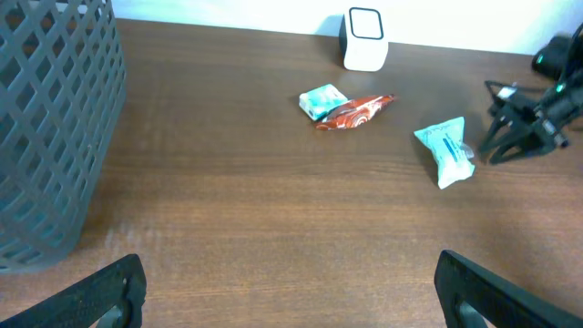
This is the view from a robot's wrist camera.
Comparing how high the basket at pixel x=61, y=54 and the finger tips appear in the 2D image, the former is higher.
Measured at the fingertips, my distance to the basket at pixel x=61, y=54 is 12 in.
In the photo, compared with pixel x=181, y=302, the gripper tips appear higher.
